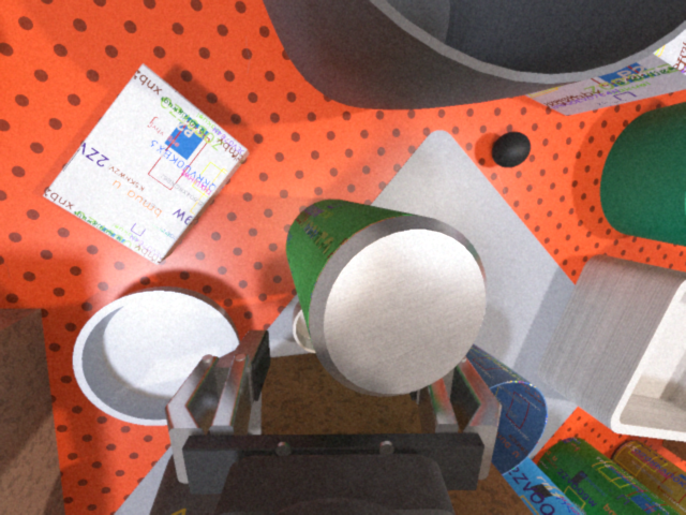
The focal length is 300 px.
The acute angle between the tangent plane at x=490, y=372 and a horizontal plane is 89 deg.
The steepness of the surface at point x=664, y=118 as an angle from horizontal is 86 deg.
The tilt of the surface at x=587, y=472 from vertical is 1 deg.
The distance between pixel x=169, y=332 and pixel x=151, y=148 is 11.3 centimetres.
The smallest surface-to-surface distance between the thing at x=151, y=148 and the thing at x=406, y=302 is 4.6 centimetres.
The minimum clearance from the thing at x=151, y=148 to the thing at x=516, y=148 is 17.1 centimetres.
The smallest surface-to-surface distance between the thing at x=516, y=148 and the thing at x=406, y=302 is 10.1 centimetres.
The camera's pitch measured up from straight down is 20 deg.
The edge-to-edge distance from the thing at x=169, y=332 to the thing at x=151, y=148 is 1.7 centimetres.
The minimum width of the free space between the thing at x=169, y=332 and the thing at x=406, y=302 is 4.9 centimetres.
